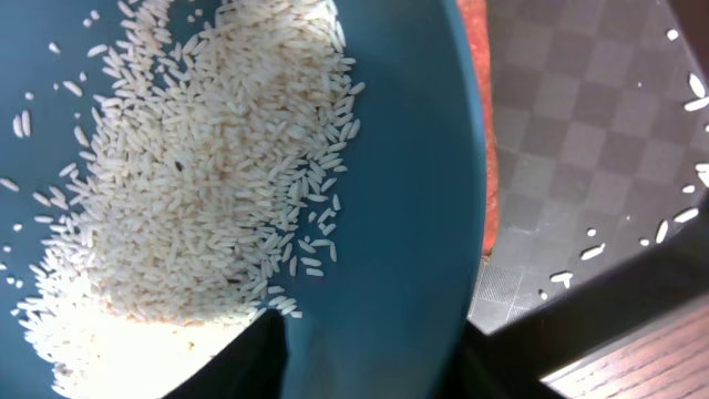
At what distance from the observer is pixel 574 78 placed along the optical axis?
0.108 metres

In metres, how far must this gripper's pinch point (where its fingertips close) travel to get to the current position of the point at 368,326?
0.013

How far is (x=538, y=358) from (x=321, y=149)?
94 mm

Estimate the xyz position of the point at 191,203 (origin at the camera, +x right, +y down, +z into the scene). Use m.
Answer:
(-0.052, 0.001, 0.112)

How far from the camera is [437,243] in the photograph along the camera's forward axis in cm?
9.0

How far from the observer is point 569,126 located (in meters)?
0.110

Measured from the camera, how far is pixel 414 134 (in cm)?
9.2

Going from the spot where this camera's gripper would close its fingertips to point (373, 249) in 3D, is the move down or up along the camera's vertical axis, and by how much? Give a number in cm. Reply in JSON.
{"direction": "up", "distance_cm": 1.9}

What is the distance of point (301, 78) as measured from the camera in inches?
4.08

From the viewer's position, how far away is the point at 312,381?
0.112m

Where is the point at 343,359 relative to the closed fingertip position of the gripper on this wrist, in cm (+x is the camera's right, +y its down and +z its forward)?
(-0.3, 1.5, 1.4)

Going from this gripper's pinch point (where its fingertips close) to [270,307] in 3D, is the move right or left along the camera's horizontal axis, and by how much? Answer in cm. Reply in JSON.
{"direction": "left", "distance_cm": 2.8}

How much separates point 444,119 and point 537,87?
0.155 ft

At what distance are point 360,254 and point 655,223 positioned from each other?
9.5 centimetres

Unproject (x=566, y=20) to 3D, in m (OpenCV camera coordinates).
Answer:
(0.062, -0.053, 0.105)

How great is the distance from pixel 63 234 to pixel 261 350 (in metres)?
0.094

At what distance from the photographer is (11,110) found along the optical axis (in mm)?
114

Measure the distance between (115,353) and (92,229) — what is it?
45 millimetres

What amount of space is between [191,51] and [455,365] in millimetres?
110

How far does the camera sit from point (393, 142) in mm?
99

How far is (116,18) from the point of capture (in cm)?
10.7

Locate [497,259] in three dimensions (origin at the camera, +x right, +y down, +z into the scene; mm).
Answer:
(46, 20, 118)
